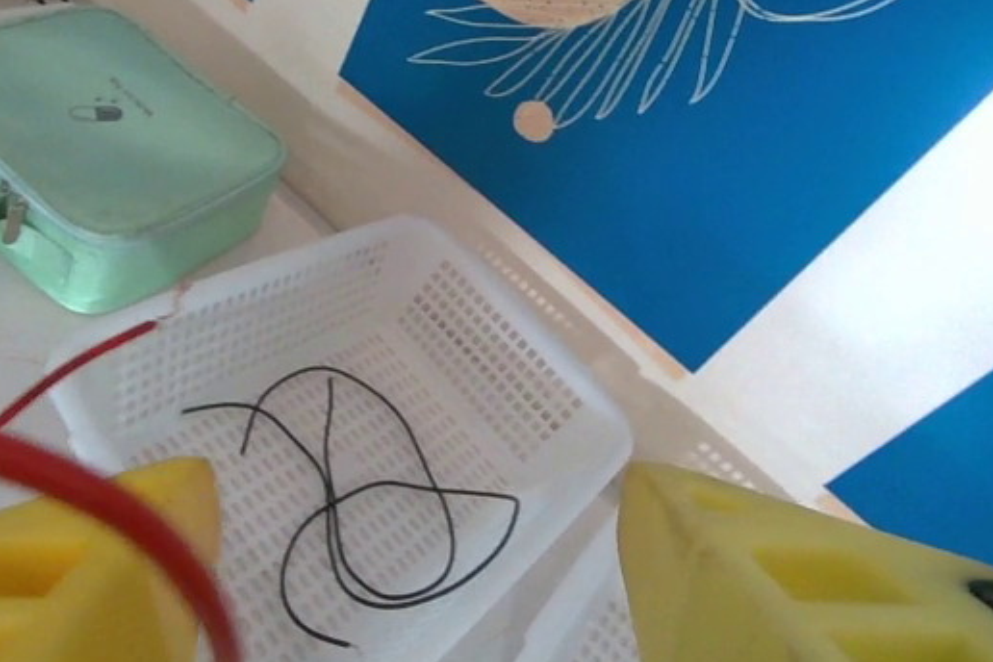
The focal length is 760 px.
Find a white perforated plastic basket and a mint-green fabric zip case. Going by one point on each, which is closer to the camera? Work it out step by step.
White perforated plastic basket: pixel (385, 301), depth ≈ 66.7 cm
Mint-green fabric zip case: pixel (87, 158), depth ≈ 56.5 cm
Depths: 56.5 < 66.7
Answer: mint-green fabric zip case
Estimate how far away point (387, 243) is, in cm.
63.0
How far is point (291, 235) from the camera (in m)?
0.728
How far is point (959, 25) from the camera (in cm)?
44.0
